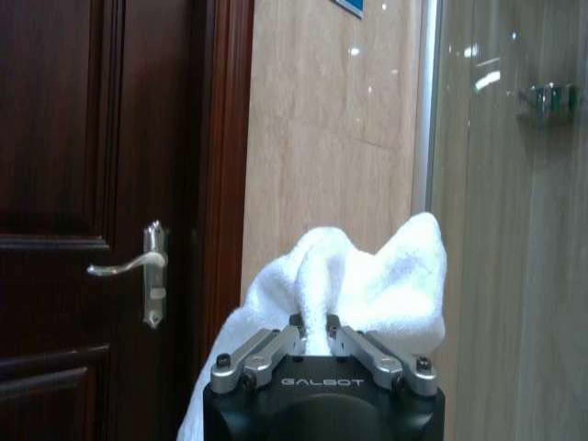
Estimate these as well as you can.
Q1. Camera distance of the spot at pixel (563, 229)?
A. 119.1 centimetres B. 47.5 centimetres C. 75.2 centimetres D. 30.0 centimetres
A1. A. 119.1 centimetres

Q2. Camera distance of the spot at pixel (57, 334)?
A. 83.4 centimetres B. 46.6 centimetres C. 149.1 centimetres
A2. B. 46.6 centimetres

Q3. Camera distance of the spot at pixel (510, 41)?
A. 211.9 centimetres B. 100.9 centimetres
A3. B. 100.9 centimetres

Q4. Camera distance of the spot at pixel (145, 163)?
A. 28.7 centimetres B. 52.1 centimetres
A4. B. 52.1 centimetres

